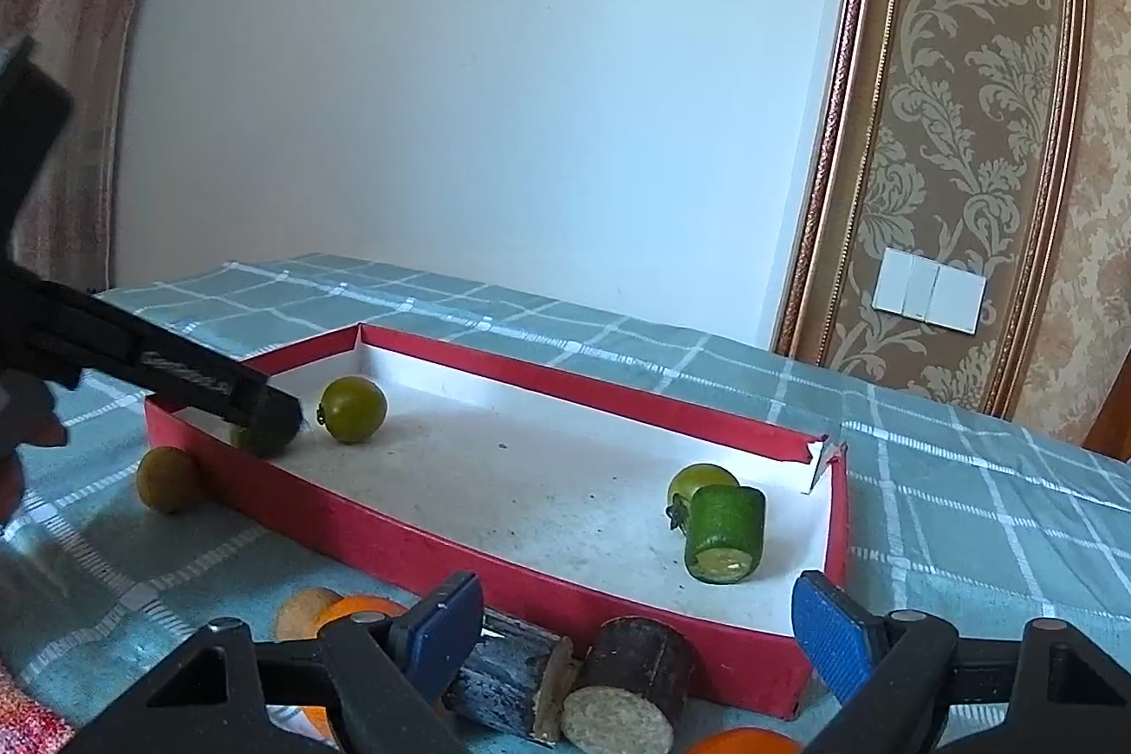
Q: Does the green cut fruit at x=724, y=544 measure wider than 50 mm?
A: No
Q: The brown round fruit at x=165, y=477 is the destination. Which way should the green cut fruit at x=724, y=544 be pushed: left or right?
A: Left
